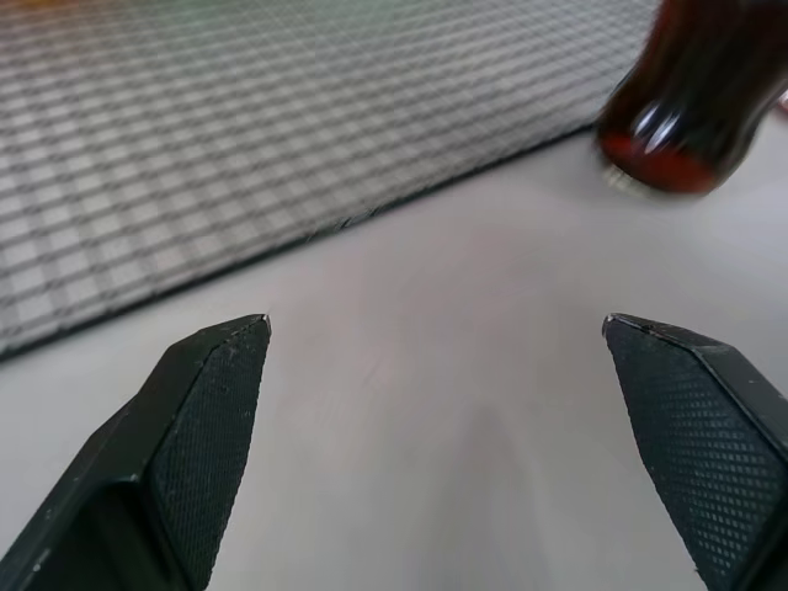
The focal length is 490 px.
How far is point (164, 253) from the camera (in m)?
0.158
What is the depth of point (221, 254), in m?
0.160
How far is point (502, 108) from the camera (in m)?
0.227
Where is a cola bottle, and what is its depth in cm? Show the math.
Pixel: (677, 128)
Edges: (643, 52), (762, 117)
Apparent size = sqrt((762 - 643)**2 + (117 - 52)**2) = 136 px
True size ~ 5.0 cm
Distance = focal length * true size / apparent size = 490 * 5.0 / 136 = 18.0 cm
